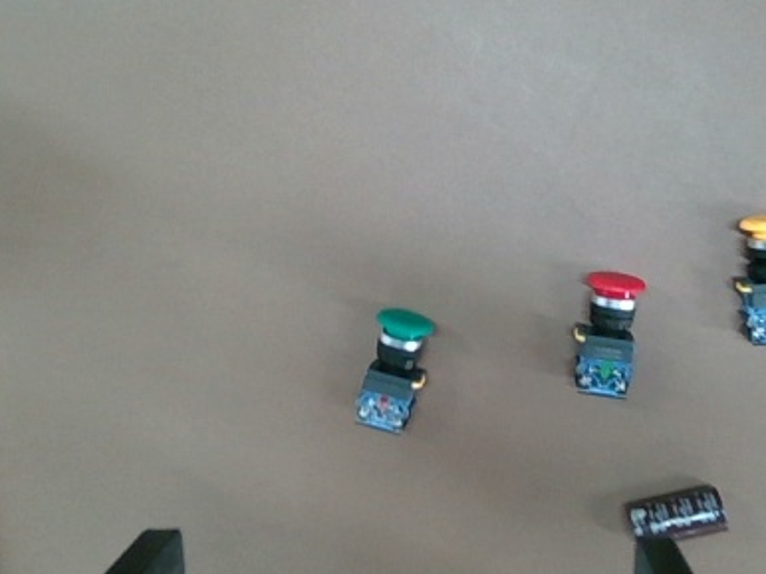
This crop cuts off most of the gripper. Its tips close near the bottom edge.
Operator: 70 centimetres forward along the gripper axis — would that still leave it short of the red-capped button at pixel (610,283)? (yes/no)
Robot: No.
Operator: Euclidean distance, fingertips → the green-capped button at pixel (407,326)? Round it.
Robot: 35 centimetres.
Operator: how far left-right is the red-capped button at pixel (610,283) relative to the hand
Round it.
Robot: 11 centimetres right.
